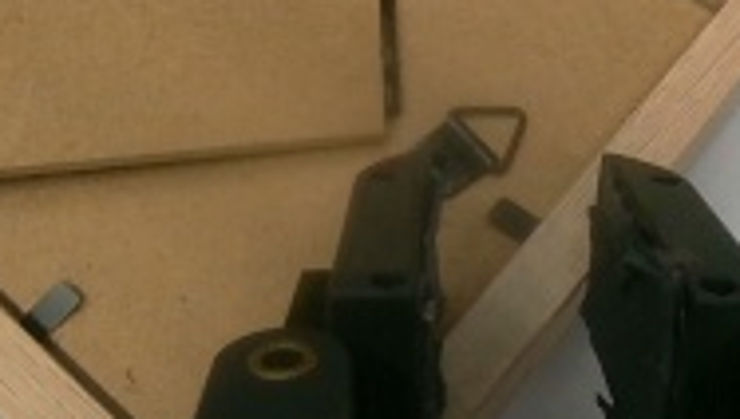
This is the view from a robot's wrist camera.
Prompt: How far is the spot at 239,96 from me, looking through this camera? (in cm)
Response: 11 centimetres

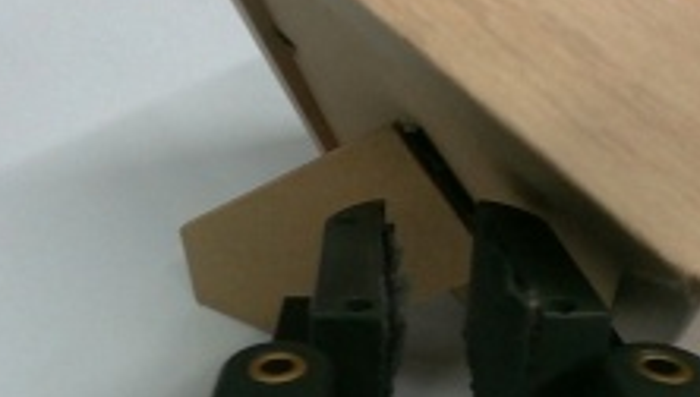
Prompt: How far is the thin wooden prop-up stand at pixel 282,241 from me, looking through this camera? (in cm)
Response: 15 centimetres

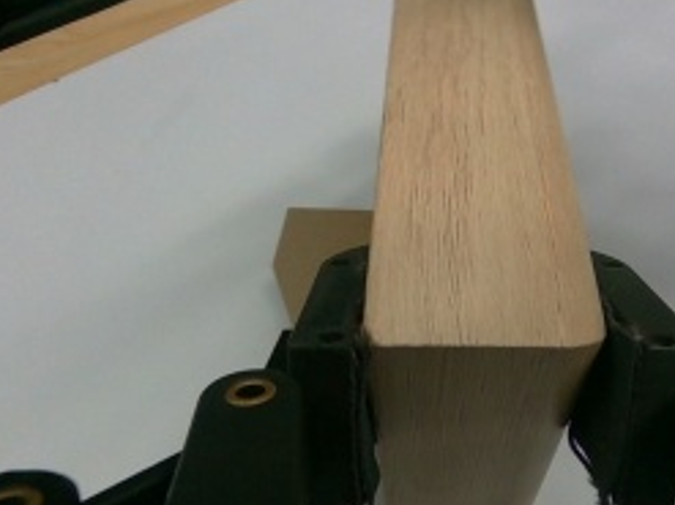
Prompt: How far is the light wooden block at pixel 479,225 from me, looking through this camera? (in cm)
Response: 7 centimetres

